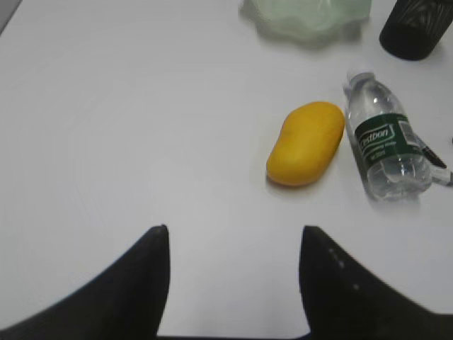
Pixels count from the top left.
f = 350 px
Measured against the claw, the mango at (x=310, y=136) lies right.
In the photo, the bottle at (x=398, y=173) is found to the right of the gripper.
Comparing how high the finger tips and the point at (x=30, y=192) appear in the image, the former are lower.
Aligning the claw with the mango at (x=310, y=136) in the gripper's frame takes 8.3 centimeters right and 3.4 centimeters down.
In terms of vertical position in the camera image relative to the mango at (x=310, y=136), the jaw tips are further down.
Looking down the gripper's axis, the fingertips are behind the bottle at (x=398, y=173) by 22.0 centimeters.
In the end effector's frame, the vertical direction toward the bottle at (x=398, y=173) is down.
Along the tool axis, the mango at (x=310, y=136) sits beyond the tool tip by 24.9 centimeters.
